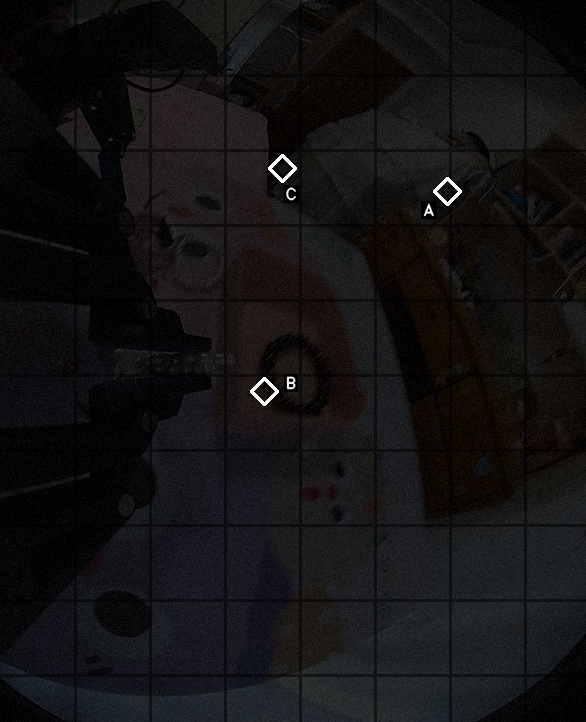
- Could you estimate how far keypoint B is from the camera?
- approximately 247 millimeters
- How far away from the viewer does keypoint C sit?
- approximately 2085 millimeters
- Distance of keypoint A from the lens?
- approximately 944 millimeters
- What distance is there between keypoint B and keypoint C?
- approximately 2574 millimeters
